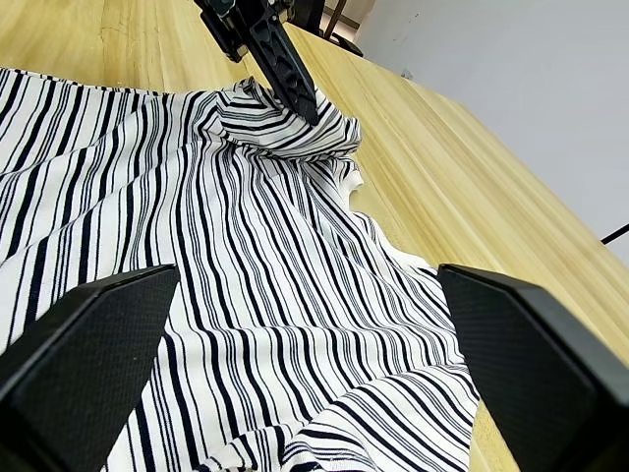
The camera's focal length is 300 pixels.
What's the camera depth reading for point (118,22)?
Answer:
34.9 centimeters.
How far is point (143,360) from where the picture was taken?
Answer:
8.0 centimeters.
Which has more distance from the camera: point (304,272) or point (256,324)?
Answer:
Point (304,272).
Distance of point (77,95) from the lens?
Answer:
24.2 centimeters.
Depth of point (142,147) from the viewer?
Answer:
23.6 centimeters.
